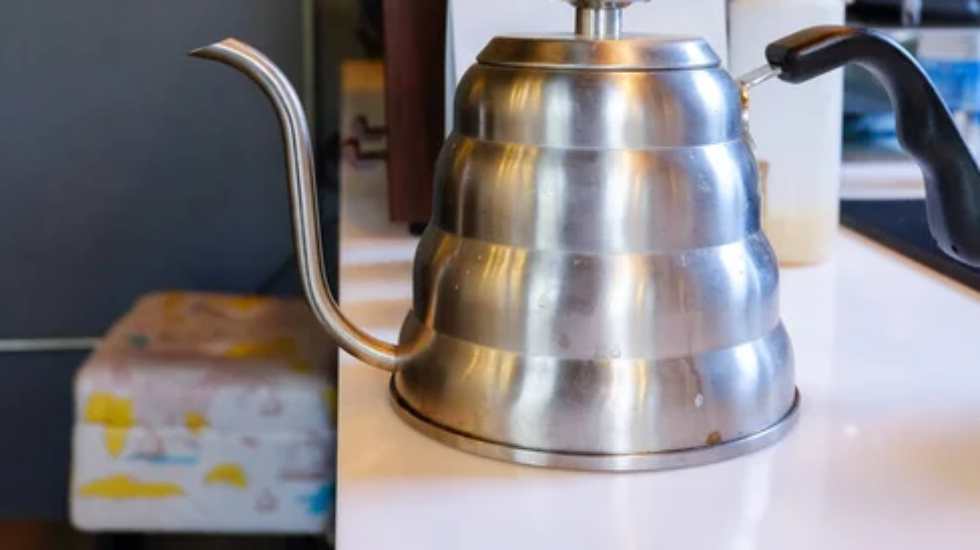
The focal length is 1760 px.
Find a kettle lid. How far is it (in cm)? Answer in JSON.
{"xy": [599, 37], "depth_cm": 65.1}
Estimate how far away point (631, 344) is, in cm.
62.4
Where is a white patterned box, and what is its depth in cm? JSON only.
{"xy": [207, 420], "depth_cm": 110.7}
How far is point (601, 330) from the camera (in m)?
0.62
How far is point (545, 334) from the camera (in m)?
0.63
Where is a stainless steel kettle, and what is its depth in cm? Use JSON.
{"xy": [609, 245], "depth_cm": 63.1}
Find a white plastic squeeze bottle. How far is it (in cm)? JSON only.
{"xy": [790, 107], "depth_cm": 84.0}
